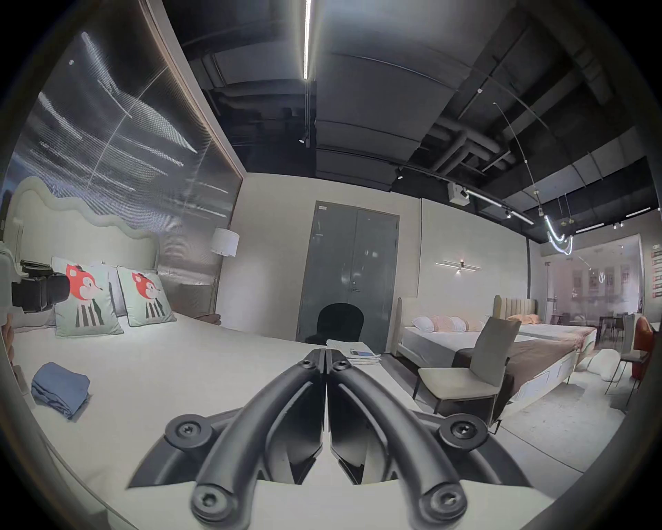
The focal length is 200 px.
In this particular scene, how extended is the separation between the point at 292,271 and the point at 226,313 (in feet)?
4.209

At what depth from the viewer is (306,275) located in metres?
3.008

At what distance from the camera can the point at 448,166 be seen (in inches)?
118.22

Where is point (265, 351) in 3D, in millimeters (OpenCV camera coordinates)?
(-382, 495, 1035)

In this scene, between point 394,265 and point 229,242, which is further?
point 394,265

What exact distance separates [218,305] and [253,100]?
3.342 metres

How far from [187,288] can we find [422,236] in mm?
3702

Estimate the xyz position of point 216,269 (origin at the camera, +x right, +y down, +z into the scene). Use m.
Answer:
(-1.780, 0.055, 2.721)

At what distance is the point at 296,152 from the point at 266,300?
2723 mm

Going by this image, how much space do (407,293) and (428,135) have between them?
289.7cm

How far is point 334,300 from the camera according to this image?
3.008 metres

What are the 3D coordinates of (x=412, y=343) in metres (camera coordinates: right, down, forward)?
(1.095, 1.039, 2.360)

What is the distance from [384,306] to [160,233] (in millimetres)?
3170

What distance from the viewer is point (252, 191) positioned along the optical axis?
3.111 metres

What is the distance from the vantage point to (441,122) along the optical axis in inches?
85.11

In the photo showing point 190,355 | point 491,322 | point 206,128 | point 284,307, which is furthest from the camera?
point 284,307

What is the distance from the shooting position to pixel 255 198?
3097 millimetres

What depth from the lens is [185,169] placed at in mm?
1598

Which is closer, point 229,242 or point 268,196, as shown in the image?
point 229,242

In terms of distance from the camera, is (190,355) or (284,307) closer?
(190,355)

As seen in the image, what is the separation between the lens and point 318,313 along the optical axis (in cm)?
296.2

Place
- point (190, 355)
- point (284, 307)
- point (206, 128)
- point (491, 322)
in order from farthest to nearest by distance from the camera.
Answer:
point (284, 307) → point (206, 128) → point (491, 322) → point (190, 355)

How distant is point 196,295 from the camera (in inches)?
86.99
